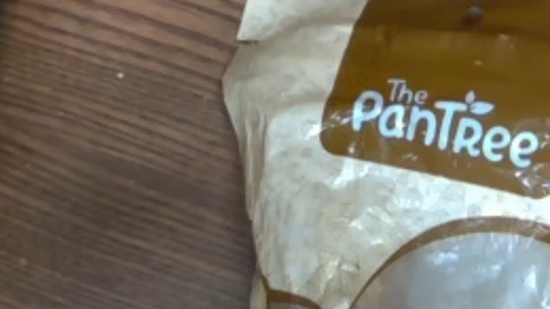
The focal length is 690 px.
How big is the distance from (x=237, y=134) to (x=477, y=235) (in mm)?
94

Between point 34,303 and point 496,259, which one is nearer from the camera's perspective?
point 496,259

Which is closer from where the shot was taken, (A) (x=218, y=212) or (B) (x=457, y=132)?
(B) (x=457, y=132)

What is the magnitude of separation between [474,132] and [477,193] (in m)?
0.018

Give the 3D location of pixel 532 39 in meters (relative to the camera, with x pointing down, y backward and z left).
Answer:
(-0.033, -0.202, -0.075)

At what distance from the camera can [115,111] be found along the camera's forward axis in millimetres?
253

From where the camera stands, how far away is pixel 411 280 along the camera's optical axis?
0.642ft

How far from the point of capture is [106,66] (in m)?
0.252

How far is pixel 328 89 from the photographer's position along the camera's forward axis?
0.215 m

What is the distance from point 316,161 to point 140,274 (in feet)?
0.285

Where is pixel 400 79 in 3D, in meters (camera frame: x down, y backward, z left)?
(-0.022, -0.208, -0.038)

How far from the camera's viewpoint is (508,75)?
0.654 feet

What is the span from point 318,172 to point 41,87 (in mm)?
113

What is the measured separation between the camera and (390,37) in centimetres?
21.6

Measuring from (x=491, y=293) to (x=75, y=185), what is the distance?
15.1cm

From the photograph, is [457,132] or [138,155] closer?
[457,132]

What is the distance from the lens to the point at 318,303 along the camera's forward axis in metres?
0.199

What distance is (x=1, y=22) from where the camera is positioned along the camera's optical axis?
254 mm

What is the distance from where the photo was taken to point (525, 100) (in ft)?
0.642

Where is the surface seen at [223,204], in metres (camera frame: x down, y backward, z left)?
(0.018, -0.251, 0.019)

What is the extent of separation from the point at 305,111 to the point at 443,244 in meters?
0.058
